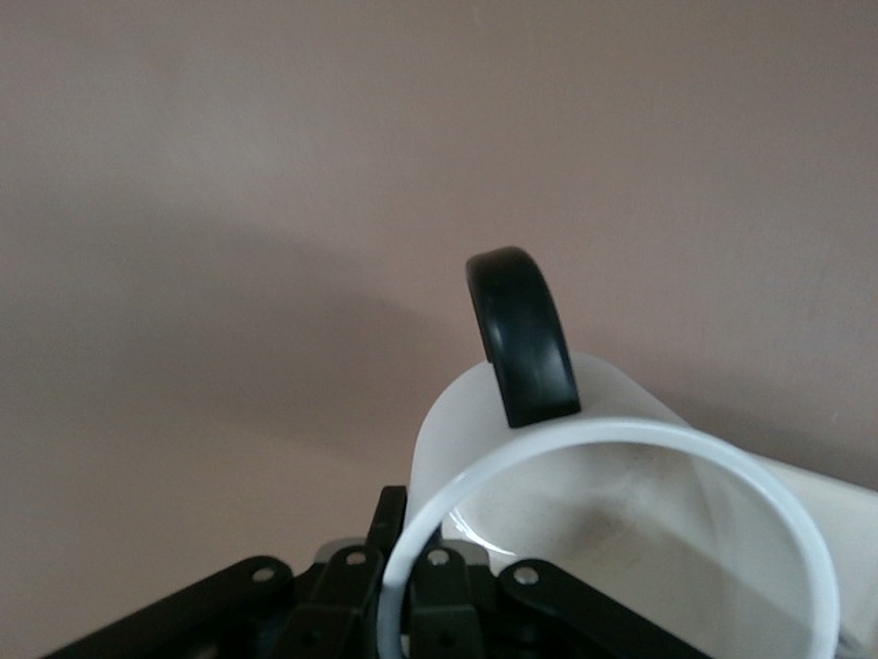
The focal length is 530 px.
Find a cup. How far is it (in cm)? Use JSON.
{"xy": [608, 459], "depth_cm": 18.8}
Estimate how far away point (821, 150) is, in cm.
32.3
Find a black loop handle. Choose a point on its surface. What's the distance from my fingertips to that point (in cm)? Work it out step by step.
Where the fingertips would meet: pixel (410, 536), depth ≈ 16.4 cm
Black loop handle: pixel (519, 326), depth ≈ 11.1 cm
Ahead = object depth − fingertip depth = 11.1 − 16.4 = -5.3 cm
Right of the fingertips ≈ 2.6 cm
Down from the fingertips ≈ -6.4 cm
Total distance = √(ahead² + right² + down²) = √((-5.3)² + 2.6² + (-6.4)²) = 8.7 cm
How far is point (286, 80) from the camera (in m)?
0.343
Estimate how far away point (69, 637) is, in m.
0.404
